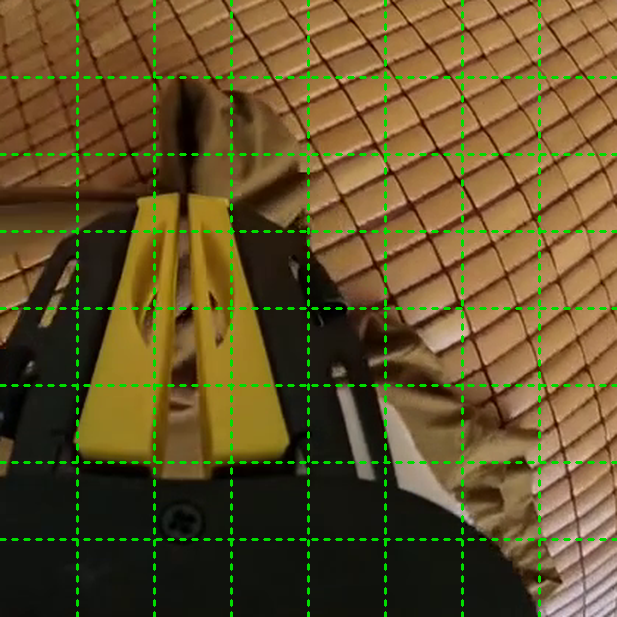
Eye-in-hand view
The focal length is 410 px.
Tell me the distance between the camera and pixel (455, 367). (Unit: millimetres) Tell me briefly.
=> Pixel (455, 367) is at a depth of 274 millimeters.
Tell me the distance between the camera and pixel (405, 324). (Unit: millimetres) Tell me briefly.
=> The depth at pixel (405, 324) is 271 millimeters.
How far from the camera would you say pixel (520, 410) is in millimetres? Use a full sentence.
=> From the viewpoint of this photo, pixel (520, 410) is 279 millimeters away.
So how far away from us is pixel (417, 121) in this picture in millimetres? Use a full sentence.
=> In this image, the depth of pixel (417, 121) is roughly 262 millimeters.
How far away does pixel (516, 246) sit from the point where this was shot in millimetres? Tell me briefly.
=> Pixel (516, 246) has a depth from the camera of 269 millimeters.
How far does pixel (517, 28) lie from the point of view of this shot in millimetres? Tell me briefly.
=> The depth of pixel (517, 28) is 259 millimeters.
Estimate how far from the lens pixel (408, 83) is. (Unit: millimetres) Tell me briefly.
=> Pixel (408, 83) is at a depth of 260 millimeters.
